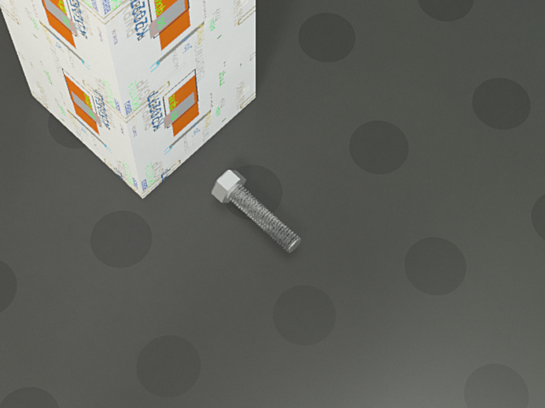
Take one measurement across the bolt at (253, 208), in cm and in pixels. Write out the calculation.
Physical span ~ 4.2 cm
Edge pixels: (219, 177), (296, 247)
Apparent span = sqrt((296 - 219)**2 + (247 - 177)**2) = 104 px
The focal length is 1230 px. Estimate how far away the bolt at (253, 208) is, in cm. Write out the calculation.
Depth = focal length * physical span / apparent span = 1230 * 4.2 / 104 = 49.7 cm
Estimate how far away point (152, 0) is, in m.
0.394
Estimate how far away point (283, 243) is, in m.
0.493
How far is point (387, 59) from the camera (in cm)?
53.5
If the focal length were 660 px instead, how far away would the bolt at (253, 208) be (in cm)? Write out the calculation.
Depth = focal length * physical span / apparent span = 660 * 4.2 / 104 = 26.7 cm
